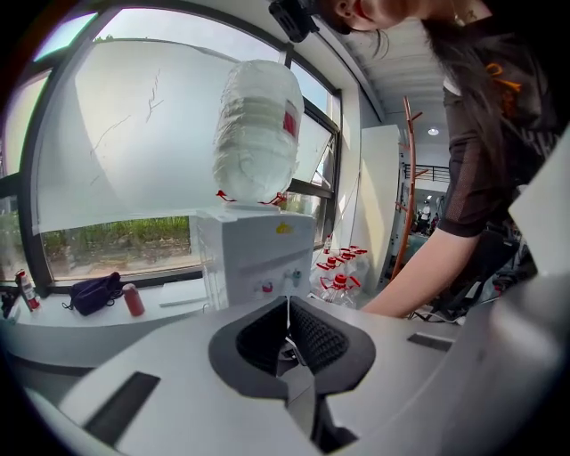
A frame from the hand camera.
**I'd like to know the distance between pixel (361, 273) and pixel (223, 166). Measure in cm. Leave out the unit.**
146.7

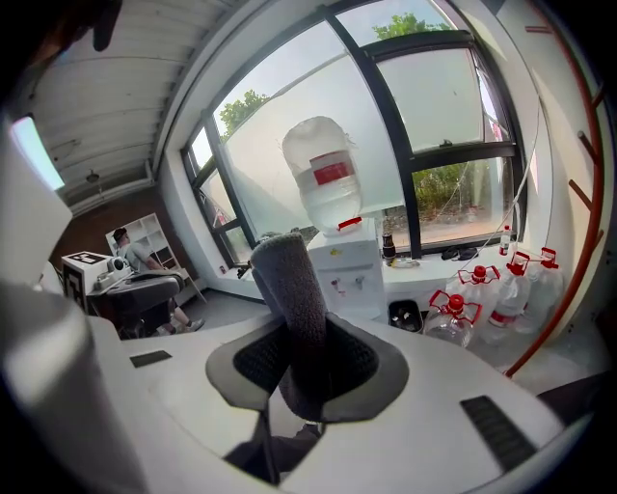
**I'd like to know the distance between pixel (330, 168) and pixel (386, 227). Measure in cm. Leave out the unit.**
81.9

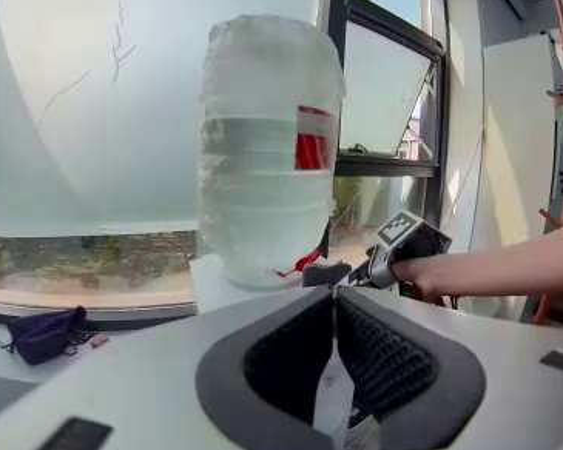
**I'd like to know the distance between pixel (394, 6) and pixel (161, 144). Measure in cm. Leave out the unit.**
154.8

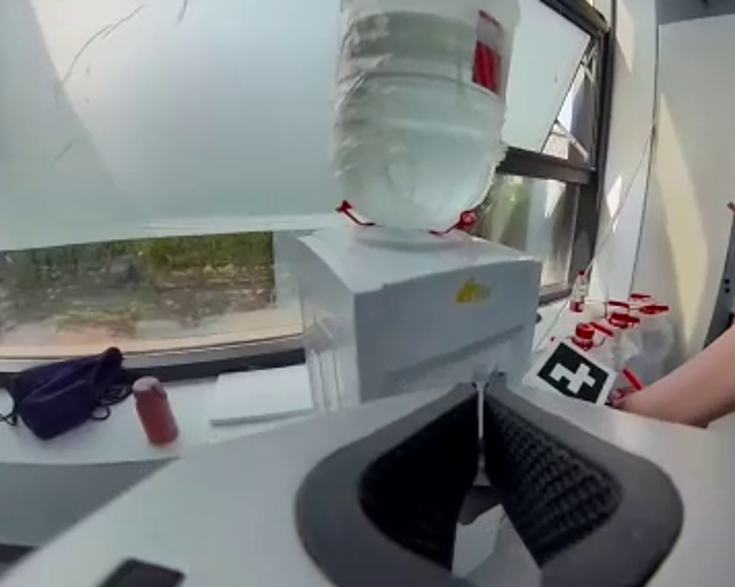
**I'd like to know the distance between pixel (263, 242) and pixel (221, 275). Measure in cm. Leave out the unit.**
16.0

